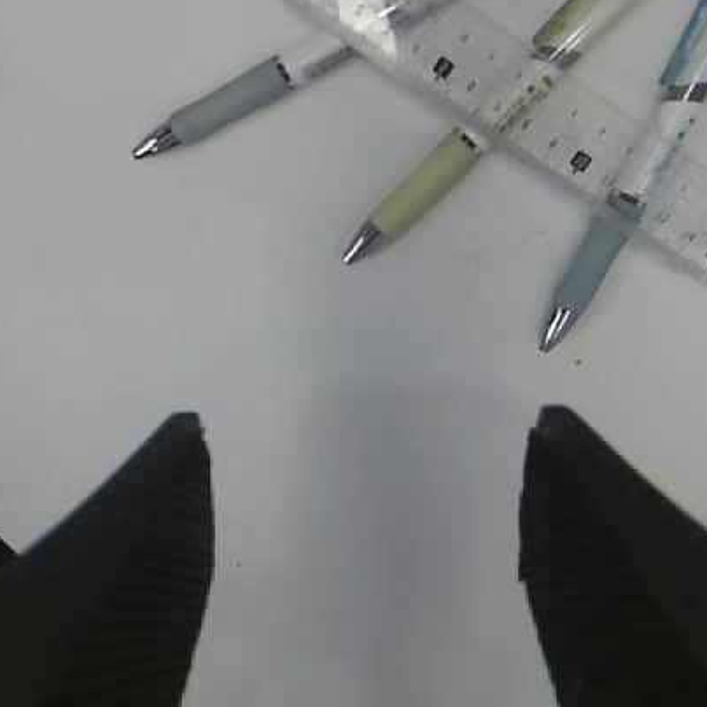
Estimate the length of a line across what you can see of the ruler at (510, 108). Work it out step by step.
Real span ≈ 2.8 cm
Edge pixels: (489, 141), (542, 63)
Apparent span = √((542 - 489)² + (141 - 63)²) = 94 px
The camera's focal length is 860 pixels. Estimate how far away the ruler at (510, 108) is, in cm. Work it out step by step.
Distance = focal length · real span / apparent span = 860 · 2.8 / 94 = 25.6 cm
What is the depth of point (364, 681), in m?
0.308
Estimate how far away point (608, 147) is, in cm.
26.4
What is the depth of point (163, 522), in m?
0.094
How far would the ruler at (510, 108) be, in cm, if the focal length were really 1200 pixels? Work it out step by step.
Distance = focal length · real span / apparent span = 1200 · 2.8 / 94 = 35.7 cm
